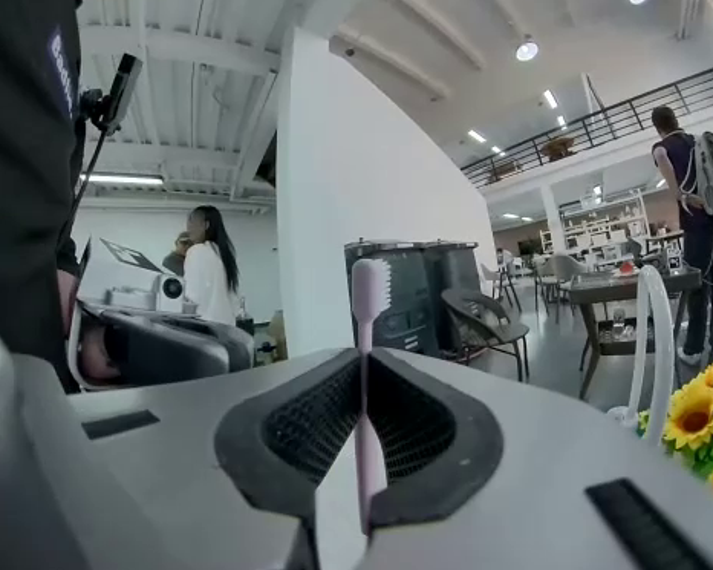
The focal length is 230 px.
If I'm looking through this camera, how far away is the spot at pixel (416, 57), in meters?

The spot at pixel (416, 57) sits about 3.75 m away.

How far away from the viewer does the spot at pixel (236, 180) sit, in meters?

About 2.88 m from the camera.

Please determine whether the spot at pixel (187, 137) is closer to the camera than the spot at pixel (257, 239).

Yes

what is distance between the spot at pixel (187, 137) and the spot at pixel (354, 153)
(Unit: meters)

Approximately 2.05 m.

